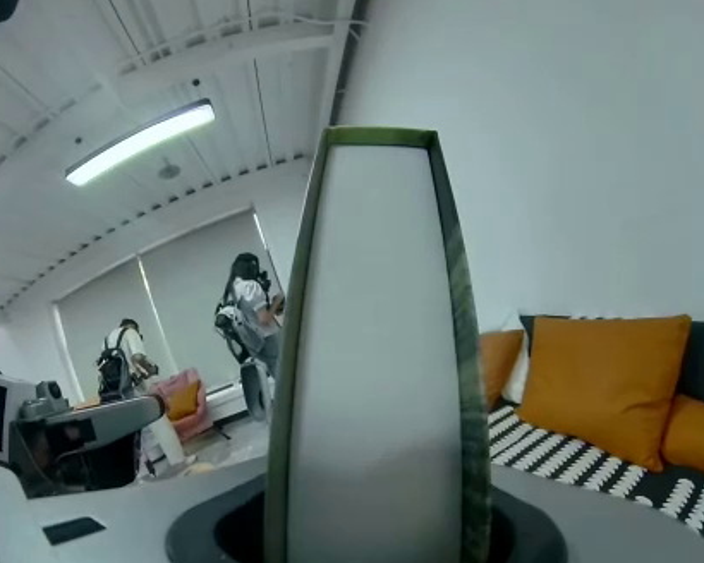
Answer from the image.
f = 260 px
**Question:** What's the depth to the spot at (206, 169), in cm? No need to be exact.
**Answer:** About 274 centimetres

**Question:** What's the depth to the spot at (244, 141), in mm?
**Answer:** About 2594 millimetres

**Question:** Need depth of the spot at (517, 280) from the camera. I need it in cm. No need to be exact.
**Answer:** About 103 centimetres

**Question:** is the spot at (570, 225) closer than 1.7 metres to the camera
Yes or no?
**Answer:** Yes

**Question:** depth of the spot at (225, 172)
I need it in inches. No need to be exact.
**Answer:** About 117 inches

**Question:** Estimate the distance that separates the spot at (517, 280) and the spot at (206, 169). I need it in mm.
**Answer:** About 3201 millimetres

